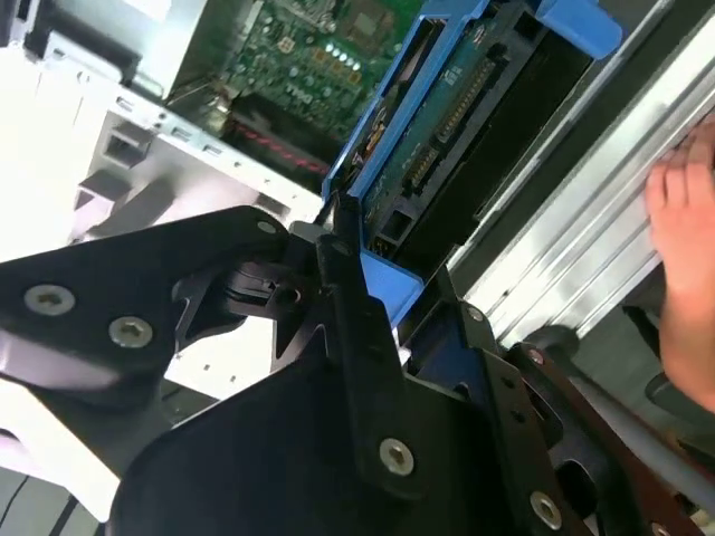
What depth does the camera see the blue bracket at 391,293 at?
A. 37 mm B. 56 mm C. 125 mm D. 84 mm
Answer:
C.
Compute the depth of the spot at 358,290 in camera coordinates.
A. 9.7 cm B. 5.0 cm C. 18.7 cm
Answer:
A.
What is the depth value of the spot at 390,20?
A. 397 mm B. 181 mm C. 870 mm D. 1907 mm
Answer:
A.
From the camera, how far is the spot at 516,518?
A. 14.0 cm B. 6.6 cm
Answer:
B.
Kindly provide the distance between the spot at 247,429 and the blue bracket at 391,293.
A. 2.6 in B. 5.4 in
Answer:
A.
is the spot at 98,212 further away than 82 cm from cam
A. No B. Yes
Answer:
A.
